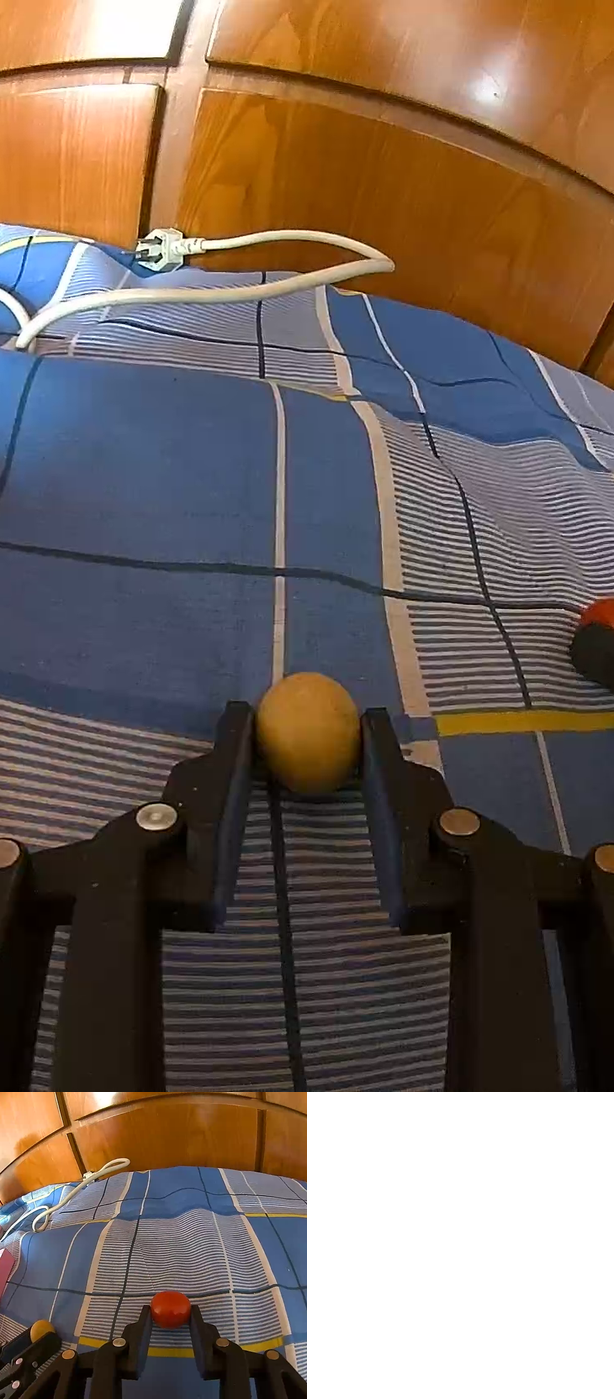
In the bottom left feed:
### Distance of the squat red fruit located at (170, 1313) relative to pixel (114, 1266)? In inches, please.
3.3 in

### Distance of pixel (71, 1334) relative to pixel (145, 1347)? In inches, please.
3.4 in

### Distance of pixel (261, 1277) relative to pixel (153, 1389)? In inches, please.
4.9 in

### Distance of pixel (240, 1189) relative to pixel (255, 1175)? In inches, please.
3.0 in

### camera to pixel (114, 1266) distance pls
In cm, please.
16.7 cm

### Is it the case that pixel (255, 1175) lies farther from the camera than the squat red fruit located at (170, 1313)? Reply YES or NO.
YES

